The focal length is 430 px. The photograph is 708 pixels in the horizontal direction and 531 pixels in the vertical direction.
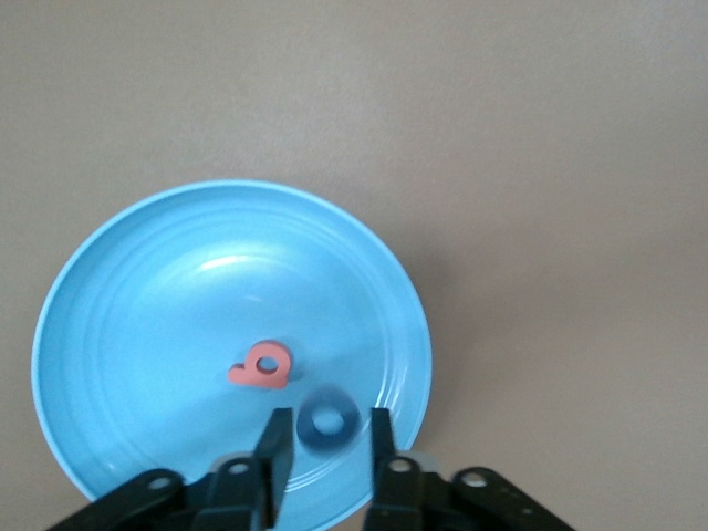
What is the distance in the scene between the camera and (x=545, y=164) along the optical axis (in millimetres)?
253

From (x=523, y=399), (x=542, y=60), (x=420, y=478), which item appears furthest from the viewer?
(x=523, y=399)

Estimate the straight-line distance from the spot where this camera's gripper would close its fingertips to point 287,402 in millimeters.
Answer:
85

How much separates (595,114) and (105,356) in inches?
12.15

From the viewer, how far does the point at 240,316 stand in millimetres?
236

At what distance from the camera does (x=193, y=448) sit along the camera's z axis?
238 millimetres

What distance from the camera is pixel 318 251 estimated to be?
235 mm

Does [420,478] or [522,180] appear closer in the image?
[420,478]

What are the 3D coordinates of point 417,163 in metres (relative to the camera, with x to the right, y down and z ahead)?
(0.034, -0.061, 0.244)

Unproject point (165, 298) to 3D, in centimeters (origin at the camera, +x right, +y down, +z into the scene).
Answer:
(-10.3, 1.5, 22.9)

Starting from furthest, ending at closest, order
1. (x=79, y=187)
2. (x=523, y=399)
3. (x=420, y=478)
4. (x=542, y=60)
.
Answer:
(x=523, y=399)
(x=542, y=60)
(x=79, y=187)
(x=420, y=478)

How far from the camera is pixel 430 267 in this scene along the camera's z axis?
25.2 centimetres

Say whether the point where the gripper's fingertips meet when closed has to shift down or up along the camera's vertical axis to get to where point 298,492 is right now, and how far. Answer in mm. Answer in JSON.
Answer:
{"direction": "down", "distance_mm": 64}

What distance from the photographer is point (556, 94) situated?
0.249 meters

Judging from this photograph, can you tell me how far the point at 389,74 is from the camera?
9.29 inches

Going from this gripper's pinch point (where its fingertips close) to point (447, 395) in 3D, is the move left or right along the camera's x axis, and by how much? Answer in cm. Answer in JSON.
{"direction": "right", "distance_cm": 6.6}

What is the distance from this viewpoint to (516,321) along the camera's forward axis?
263 millimetres

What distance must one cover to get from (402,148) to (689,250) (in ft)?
0.650

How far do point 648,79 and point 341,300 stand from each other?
0.227m

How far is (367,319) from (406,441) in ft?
0.231

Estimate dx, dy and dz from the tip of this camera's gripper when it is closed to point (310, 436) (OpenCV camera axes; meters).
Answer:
(-0.017, 0.034, 0.085)

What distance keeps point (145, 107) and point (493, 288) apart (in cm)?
21.8

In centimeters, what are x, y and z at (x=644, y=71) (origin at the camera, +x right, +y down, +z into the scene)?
(17.2, -11.9, 25.4)

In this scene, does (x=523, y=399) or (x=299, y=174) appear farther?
(x=523, y=399)

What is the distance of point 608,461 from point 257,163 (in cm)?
29.3

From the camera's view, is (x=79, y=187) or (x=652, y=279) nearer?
(x=79, y=187)

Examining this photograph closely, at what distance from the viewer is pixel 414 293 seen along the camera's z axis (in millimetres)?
227
